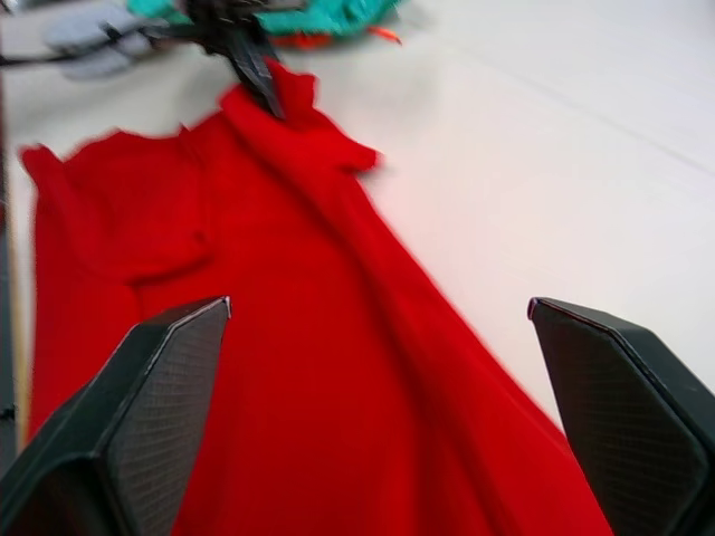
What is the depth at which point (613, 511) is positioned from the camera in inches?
2.73

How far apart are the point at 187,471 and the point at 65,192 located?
0.27 metres

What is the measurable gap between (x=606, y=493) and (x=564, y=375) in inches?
0.85

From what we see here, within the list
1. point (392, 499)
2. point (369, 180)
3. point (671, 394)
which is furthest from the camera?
point (369, 180)

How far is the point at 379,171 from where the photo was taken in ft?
0.97

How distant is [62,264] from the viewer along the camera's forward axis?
0.24 m

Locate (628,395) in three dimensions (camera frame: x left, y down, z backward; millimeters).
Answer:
(-42, 20, -66)

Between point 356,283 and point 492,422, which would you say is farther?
point 356,283

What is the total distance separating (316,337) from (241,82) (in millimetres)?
219

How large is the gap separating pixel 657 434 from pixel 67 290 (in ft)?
0.84

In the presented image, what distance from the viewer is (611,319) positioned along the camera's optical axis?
0.258 ft

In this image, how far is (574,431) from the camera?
82mm

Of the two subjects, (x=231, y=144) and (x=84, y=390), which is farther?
(x=231, y=144)

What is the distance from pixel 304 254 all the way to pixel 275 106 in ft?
0.45

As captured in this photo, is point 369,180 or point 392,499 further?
point 369,180

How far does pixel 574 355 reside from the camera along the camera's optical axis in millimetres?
82

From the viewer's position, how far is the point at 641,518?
0.06 metres

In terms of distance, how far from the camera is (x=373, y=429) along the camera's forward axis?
0.575 ft

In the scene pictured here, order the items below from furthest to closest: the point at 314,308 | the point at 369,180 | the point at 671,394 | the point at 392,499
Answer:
the point at 369,180, the point at 314,308, the point at 392,499, the point at 671,394

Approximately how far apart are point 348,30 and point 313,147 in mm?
185

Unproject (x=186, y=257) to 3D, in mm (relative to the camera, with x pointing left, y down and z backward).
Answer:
(95, -4, -241)

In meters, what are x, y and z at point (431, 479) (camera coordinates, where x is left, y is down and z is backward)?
(-0.027, 0.079, -0.160)

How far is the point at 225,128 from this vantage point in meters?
0.32
